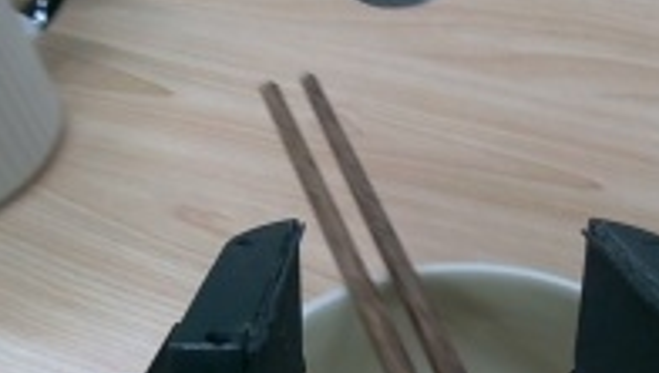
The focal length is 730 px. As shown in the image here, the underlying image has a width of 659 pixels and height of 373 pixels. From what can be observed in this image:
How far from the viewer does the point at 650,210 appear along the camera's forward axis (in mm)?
248

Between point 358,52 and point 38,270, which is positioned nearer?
point 38,270

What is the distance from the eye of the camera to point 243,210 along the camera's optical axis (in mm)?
268

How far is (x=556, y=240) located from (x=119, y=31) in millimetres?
216

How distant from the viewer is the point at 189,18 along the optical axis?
0.34 m

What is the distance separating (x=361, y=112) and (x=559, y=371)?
5.95 inches

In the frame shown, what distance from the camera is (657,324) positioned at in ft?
0.25

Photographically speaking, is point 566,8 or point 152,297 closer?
point 152,297

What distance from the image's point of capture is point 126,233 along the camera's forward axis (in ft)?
0.88

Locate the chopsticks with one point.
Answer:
(421,320)

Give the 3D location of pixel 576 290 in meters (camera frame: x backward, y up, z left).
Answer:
(-0.154, -0.023, -0.054)

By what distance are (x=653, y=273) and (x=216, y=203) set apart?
204mm

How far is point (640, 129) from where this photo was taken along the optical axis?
0.891 feet

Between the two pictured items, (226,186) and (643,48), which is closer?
(226,186)

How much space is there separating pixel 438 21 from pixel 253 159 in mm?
107

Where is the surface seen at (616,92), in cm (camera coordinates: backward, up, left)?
(-28.5, 3.7, -11.5)

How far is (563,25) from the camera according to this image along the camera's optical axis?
1.028 feet

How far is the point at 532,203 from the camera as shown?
25.5cm
